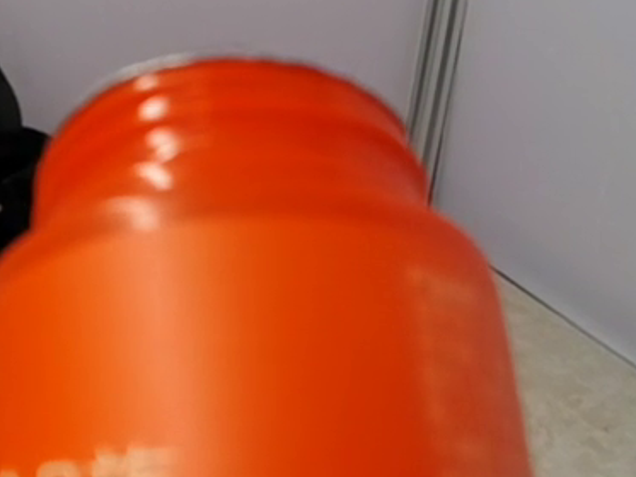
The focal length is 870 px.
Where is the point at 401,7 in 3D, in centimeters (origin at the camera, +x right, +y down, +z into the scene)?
(9.1, -24.8, 91.8)

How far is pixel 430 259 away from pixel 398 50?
0.898m

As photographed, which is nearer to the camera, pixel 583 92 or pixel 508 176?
pixel 583 92

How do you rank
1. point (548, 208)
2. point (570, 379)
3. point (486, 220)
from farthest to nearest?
point (486, 220)
point (548, 208)
point (570, 379)

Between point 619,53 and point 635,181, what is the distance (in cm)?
11.4

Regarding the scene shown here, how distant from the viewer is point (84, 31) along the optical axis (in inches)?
29.70

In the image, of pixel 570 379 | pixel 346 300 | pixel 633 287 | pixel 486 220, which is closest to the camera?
pixel 346 300

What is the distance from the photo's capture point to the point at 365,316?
61 millimetres

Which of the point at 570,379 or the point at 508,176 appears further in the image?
the point at 508,176

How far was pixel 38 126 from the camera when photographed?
76.7 centimetres

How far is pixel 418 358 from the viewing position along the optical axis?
0.204ft

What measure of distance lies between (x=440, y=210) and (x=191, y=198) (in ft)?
3.083

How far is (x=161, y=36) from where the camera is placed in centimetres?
79.4

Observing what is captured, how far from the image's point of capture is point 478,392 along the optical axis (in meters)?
0.066

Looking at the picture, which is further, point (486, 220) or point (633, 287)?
point (486, 220)

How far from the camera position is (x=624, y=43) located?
73.9 centimetres

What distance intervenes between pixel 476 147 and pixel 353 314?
89.0cm

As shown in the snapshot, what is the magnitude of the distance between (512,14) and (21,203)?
0.670 m

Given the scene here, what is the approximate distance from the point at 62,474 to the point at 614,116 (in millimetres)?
764

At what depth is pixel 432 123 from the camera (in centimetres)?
97.0

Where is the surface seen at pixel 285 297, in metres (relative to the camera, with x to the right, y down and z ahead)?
(-0.002, 0.004, 0.060)

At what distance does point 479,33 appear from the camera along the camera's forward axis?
0.907 metres

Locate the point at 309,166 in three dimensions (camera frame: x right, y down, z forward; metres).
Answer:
(-0.001, -0.006, 0.072)
